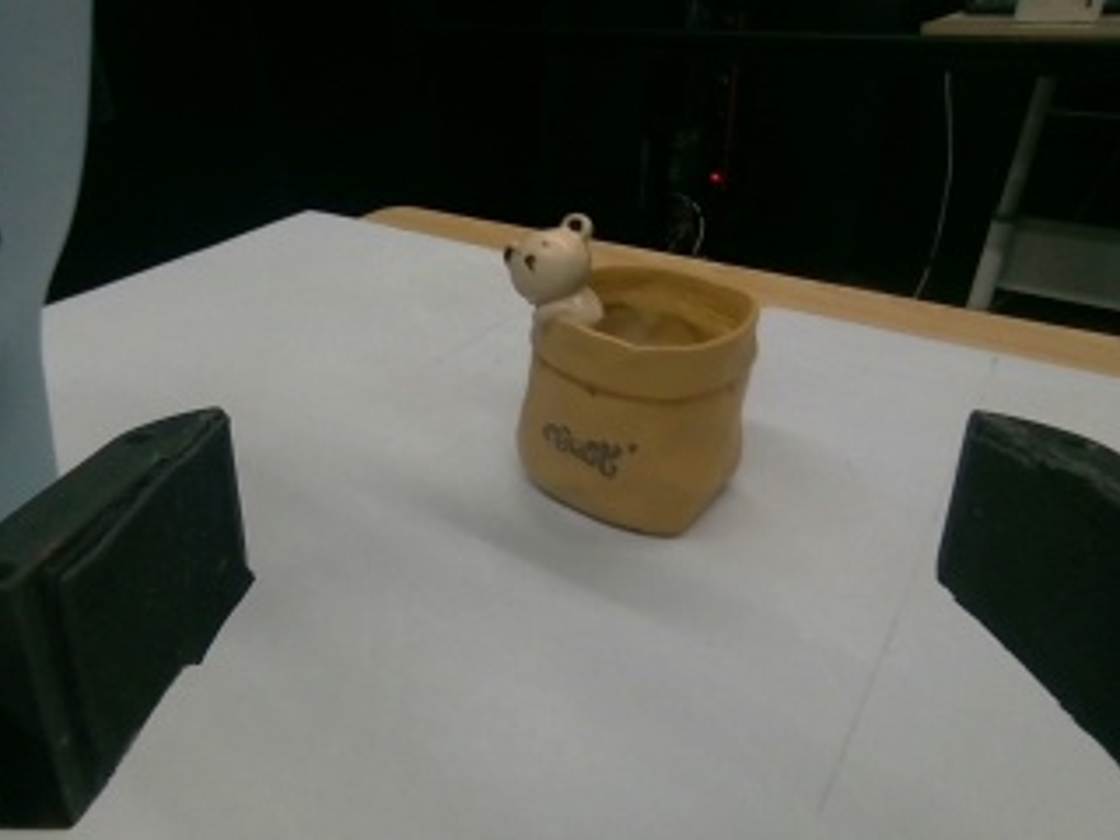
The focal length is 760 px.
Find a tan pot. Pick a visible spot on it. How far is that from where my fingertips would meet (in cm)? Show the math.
Where the fingertips would meet: at (586, 463), depth ≈ 11.2 cm
Tan pot: at (635, 400), depth ≈ 24.7 cm
Ahead = object depth - fingertip depth = 24.7 - 11.2 = 13.5 cm
Right of the fingertips ≈ 2.6 cm
Down from the fingertips ≈ -1.2 cm
Total distance = √(ahead² + right² + down²) = √(13.5² + 2.6² + (-1.2)²) = 13.8 cm
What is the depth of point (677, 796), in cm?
19.2
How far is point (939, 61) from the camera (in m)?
0.934
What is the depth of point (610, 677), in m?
0.224
